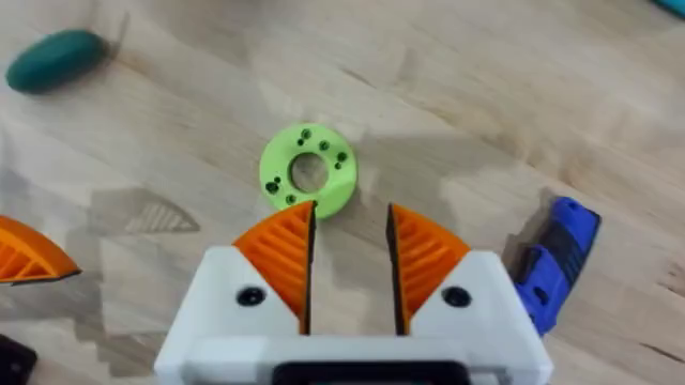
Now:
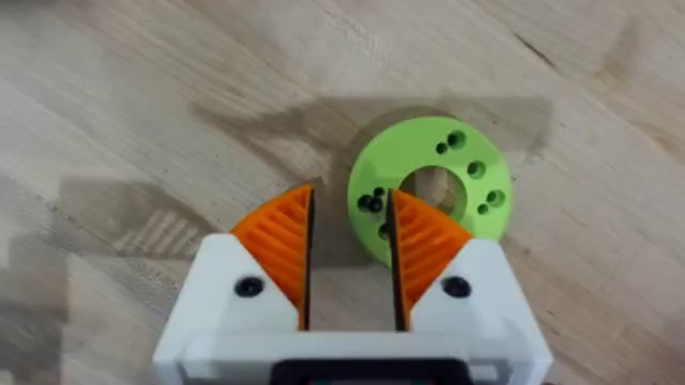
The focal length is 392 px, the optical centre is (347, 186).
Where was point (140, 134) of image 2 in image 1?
[132, 161]
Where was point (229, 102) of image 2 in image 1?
[180, 134]
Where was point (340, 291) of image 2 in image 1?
hidden
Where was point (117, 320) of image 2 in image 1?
[132, 275]
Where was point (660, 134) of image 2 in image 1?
[442, 112]
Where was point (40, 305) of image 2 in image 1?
[86, 272]
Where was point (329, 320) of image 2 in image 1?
hidden
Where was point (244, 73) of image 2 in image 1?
[187, 116]
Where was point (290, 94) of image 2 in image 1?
[215, 124]
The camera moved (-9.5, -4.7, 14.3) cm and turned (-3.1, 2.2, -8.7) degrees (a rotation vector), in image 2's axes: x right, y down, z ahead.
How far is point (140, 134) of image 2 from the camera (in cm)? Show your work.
Match in image 1: (132, 161)
Lens distortion: small
Without the rotation = (132, 161) rotated by (3.1, -2.2, 8.7) degrees = (119, 104)
Disparity in y = 104 - 134 = -30 px
Pixels from centre = 104 - 186 = -82 px
Depth = (focal length * move down - pixels from centre * move ahead) / disparity = (392 * (-4.7) - (-82) * 14.3) / (-30) = (-1842.4 - (-1172.6)) / (-30) = -669.8 / (-30) = 22.3 cm
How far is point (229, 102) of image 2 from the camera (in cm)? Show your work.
Match in image 1: (180, 134)
Lens distortion: small
Without the rotation = (180, 134) rotated by (3.1, -2.2, 8.7) degrees = (172, 85)
Disparity in x = 172 - 229 = -57 px
Pixels from centre = 172 - 347 = -175 px
Depth = (focal length * move right - pixels from centre * move ahead) / disparity = (392 * (-9.5) - (-175) * 14.3) / (-57) = (-3724 - (-2502.5)) / (-57) = -1221.5 / (-57) = 21.4 cm
